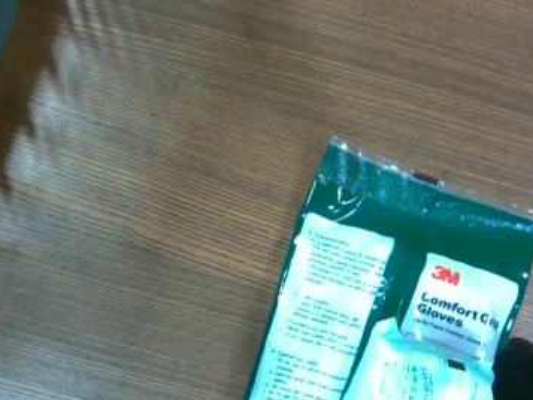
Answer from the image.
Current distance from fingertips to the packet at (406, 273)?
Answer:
19.9cm
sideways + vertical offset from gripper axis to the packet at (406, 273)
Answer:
right: 9.2cm; down: 8.6cm
